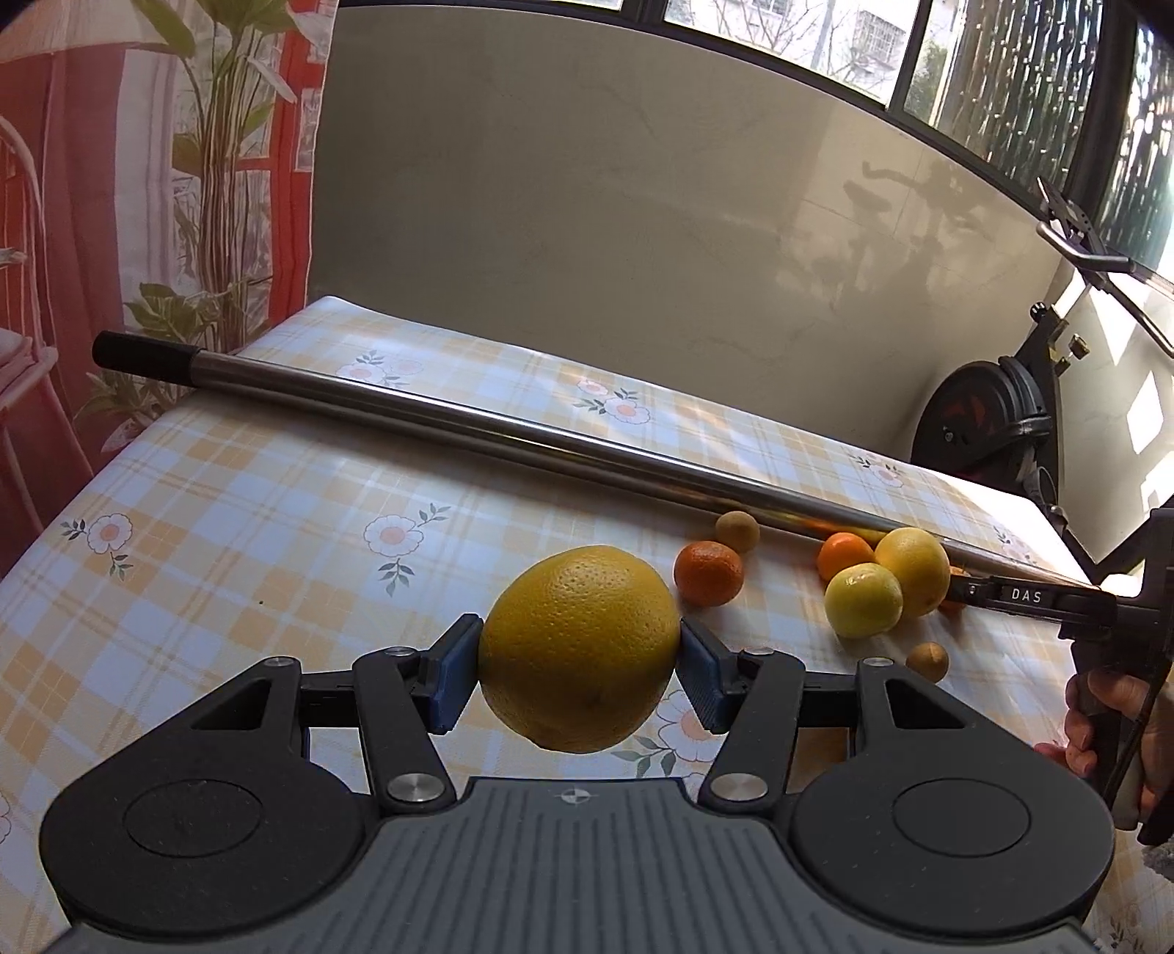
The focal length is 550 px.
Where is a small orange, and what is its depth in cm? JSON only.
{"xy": [706, 571], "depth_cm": 27.6}
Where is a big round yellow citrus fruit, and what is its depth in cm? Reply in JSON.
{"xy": [577, 654], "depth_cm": 12.1}
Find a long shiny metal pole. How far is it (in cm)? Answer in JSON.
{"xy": [430, 419], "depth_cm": 33.5}
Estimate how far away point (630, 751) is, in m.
0.215
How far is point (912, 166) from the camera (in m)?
1.046
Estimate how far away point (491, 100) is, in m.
1.093
